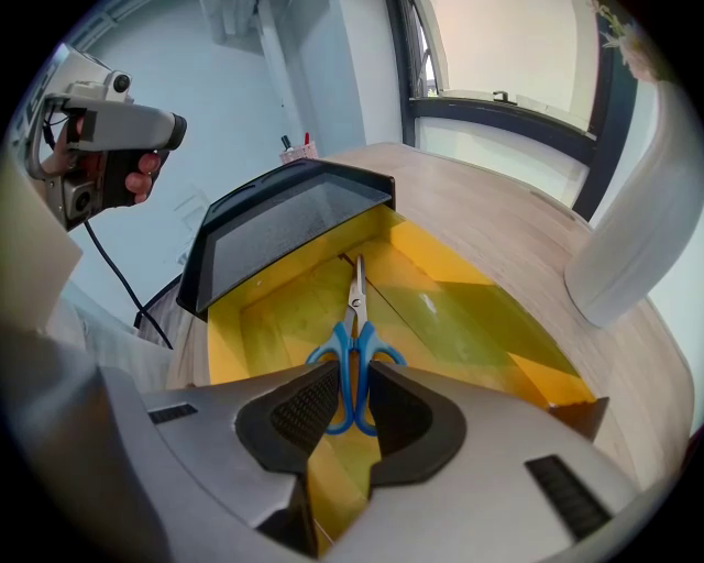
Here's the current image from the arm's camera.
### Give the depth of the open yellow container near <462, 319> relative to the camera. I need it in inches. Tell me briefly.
The open yellow container near <462, 319> sits 4.9 in from the camera.

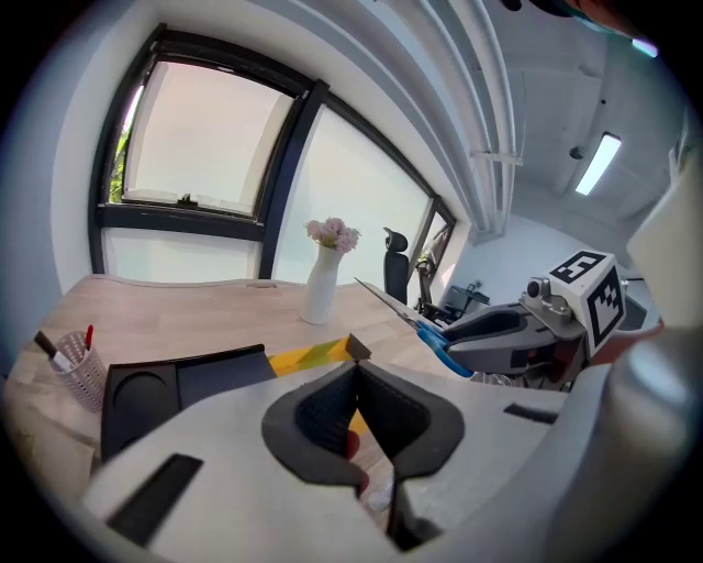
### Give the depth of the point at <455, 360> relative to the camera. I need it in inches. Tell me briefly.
The point at <455, 360> sits 5.2 in from the camera.

